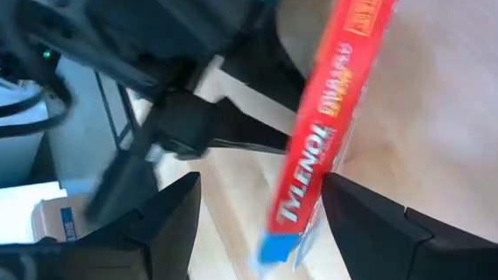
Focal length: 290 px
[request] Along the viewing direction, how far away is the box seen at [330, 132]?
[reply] 0.104 meters
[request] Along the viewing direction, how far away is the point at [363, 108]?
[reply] 0.164 meters
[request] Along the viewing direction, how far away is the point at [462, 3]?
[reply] 0.133 meters
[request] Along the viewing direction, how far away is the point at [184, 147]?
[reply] 0.118 meters
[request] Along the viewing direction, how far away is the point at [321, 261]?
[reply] 0.186 meters
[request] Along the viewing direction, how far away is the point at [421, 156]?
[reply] 0.147 meters
